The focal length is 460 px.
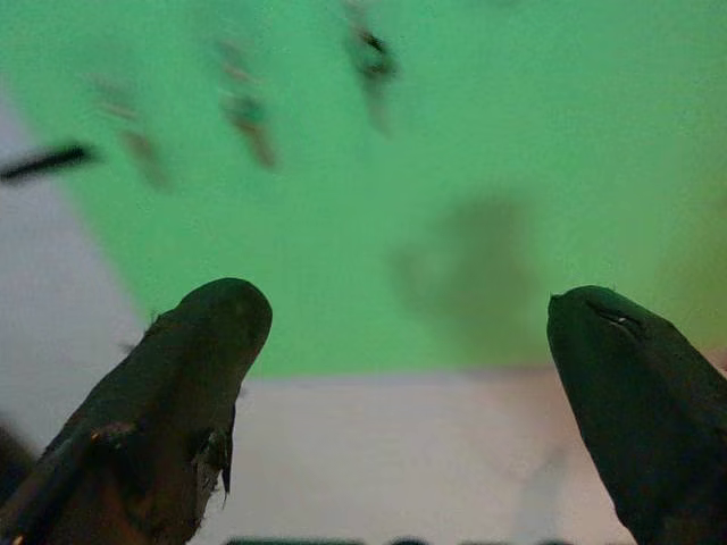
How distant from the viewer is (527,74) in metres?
0.281

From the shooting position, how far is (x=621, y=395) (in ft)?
0.246

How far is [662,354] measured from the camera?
0.072 meters

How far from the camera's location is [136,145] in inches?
13.19

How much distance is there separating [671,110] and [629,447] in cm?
28.9

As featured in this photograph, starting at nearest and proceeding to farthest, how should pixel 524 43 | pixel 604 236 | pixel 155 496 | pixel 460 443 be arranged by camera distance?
pixel 155 496 < pixel 524 43 < pixel 604 236 < pixel 460 443

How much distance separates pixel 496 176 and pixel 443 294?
0.106m

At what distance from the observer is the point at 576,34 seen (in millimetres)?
267

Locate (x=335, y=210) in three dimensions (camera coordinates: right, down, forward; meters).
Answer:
(-0.024, -0.046, 0.347)

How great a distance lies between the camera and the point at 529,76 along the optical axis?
0.282 meters

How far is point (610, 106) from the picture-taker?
28.8 centimetres

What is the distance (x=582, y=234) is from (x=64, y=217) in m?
0.408

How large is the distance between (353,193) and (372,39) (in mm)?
103

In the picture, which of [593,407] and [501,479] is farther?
[501,479]

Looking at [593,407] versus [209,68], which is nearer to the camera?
[593,407]

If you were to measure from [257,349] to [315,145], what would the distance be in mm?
247

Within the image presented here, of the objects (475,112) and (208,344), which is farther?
(475,112)

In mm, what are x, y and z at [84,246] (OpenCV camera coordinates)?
(-242, -21, 394)

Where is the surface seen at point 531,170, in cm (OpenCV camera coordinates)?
(11.1, -6.9, 31.6)

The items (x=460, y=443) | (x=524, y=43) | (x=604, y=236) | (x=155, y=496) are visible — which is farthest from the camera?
(x=460, y=443)

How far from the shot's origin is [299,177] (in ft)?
1.100

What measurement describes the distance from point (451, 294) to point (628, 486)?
307 millimetres

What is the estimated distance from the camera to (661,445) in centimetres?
6.7
